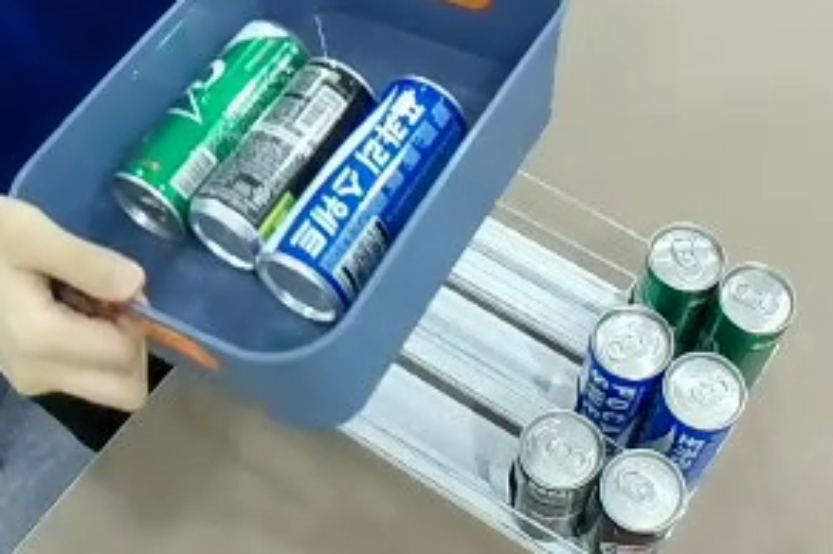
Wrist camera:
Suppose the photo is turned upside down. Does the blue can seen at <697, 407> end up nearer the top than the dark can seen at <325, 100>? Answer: yes
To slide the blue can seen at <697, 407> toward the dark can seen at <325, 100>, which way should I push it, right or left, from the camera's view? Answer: left
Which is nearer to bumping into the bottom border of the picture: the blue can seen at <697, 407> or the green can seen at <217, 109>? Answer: the blue can
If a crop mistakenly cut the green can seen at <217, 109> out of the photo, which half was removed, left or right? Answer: left
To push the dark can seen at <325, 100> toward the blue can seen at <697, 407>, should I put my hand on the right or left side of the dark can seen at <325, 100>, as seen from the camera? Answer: left
